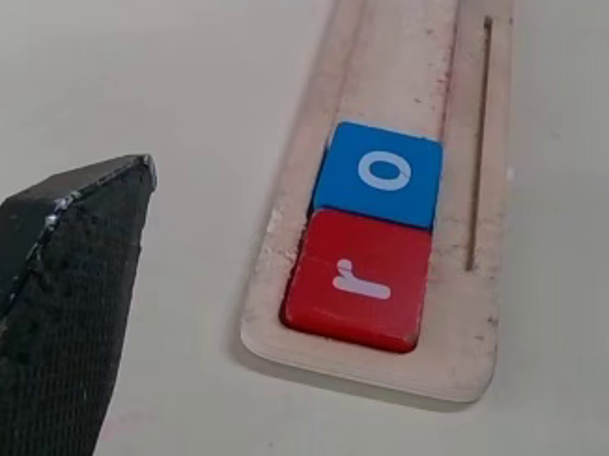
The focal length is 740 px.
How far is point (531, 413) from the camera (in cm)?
16.6
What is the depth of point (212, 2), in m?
0.254
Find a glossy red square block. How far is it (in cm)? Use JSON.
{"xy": [357, 290], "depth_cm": 17.3}
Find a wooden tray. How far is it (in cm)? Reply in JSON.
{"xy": [415, 60], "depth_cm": 23.9}
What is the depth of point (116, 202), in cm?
8.8
